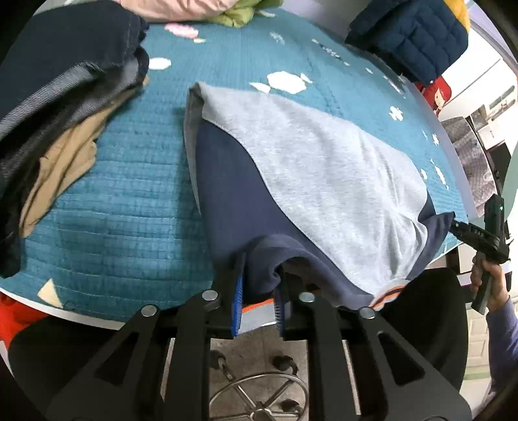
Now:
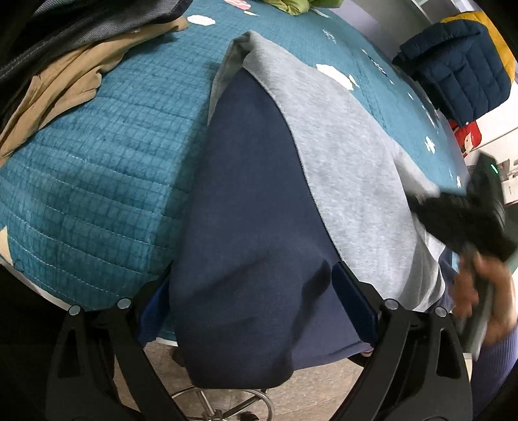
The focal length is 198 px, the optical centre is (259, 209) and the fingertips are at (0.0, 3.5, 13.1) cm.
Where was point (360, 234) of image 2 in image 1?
[321, 216]
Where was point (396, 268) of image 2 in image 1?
[365, 234]
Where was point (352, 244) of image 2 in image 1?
[315, 225]
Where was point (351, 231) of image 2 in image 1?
[311, 215]
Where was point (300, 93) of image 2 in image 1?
[252, 123]
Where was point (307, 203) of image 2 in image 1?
[271, 206]
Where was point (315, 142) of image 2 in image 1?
[270, 161]
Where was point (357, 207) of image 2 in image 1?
[314, 197]
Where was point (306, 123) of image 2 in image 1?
[261, 147]
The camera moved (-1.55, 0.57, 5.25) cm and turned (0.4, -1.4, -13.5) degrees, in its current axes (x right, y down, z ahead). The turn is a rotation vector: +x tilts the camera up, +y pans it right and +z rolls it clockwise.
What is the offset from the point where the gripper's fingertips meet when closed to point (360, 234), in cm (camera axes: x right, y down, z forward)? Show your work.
Match in image 1: (321, 216)
Lens distortion: too large to triangulate
Depth by eye ≈ 13.2 cm
Right of the camera ≈ 7.5 cm
Down from the camera ≈ 1.9 cm
From the fingertips = (right, down, depth) − fingertips = (7.5, 1.9, 13.2) − (0.0, 3.5, 13.1) = (7.5, -1.6, 0.1) cm
Between the fingers? no
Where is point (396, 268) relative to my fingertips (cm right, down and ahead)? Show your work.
Match in image 1: (365, 234)
Lens distortion: too large to triangulate
Depth by eye ≈ 14.6 cm
Right of the camera ≈ 12.7 cm
Down from the camera ≈ 5.5 cm
From the fingertips = (right, down, depth) − fingertips = (12.7, 5.5, 14.6) − (0.0, 3.5, 13.1) = (12.7, 2.0, 1.5) cm
Between the fingers? no
